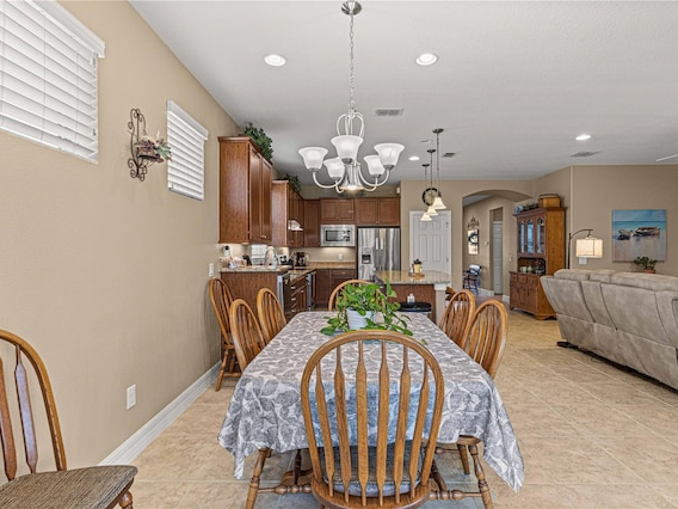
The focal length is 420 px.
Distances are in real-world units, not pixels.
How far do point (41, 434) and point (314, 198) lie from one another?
6989 millimetres

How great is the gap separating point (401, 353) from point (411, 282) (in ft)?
8.77

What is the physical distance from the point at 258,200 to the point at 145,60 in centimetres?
199

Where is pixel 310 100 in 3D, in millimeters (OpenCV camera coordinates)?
(-265, -1463, 3990)

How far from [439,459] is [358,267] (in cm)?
594

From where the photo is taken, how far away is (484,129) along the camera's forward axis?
194 inches

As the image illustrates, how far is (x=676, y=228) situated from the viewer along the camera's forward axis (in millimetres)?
6876

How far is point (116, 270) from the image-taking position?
2326mm

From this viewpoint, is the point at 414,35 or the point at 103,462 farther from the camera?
the point at 414,35

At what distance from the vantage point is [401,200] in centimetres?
821

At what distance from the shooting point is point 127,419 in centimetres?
244

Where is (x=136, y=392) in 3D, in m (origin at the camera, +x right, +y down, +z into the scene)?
(-1.22, 0.83, 2.54)

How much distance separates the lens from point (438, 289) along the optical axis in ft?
15.1

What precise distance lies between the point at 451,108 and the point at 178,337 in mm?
3316

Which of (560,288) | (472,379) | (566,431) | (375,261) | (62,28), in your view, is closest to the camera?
(472,379)

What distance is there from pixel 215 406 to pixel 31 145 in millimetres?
2290

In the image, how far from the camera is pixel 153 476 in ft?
7.43

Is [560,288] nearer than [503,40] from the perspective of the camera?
No

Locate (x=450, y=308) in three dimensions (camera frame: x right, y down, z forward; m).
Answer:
(0.76, 0.37, 2.81)

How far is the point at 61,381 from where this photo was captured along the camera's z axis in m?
1.91

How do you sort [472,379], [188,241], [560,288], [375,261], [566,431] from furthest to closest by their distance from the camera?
[375,261] > [560,288] > [188,241] > [566,431] > [472,379]

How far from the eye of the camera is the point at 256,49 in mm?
2991

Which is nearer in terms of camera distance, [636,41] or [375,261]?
[636,41]
